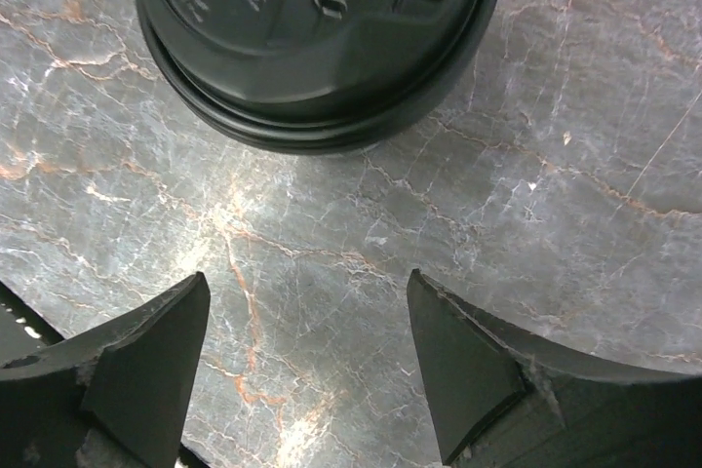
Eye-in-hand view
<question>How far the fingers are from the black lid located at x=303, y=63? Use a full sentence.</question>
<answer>From the fingertips, the distance to the black lid located at x=303, y=63 comes to 80 millimetres.</answer>
